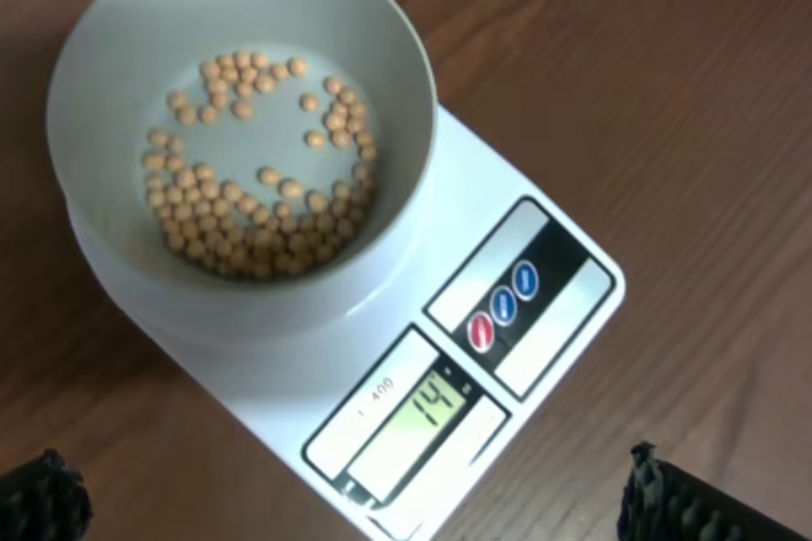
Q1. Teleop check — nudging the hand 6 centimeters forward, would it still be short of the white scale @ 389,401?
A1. yes

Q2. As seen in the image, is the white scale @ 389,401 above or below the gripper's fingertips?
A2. above

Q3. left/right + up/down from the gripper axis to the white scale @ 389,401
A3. right: 1.4 centimeters, down: 6.7 centimeters

